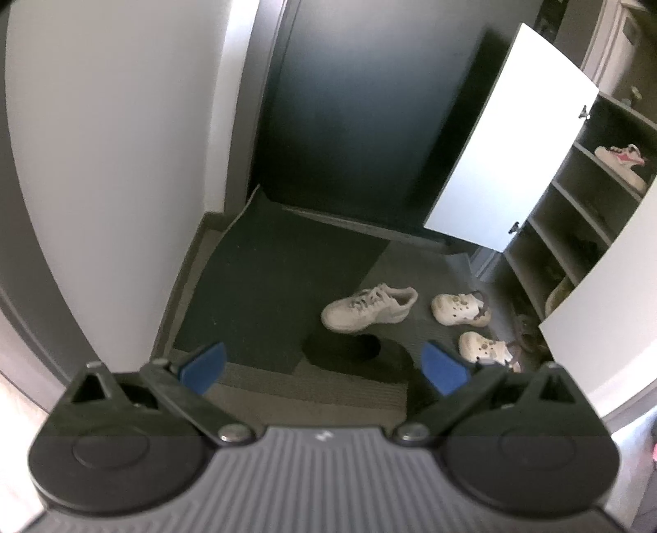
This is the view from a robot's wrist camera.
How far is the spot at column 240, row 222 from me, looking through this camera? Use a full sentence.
Judging by eye, the spot at column 240, row 222 is 0.913m from the camera.

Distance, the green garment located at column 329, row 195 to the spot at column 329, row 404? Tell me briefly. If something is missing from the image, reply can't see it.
can't see it

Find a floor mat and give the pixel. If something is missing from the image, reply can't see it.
column 263, row 287

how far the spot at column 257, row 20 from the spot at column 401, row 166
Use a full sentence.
The spot at column 257, row 20 and the spot at column 401, row 166 sit about 0.719m from each other.

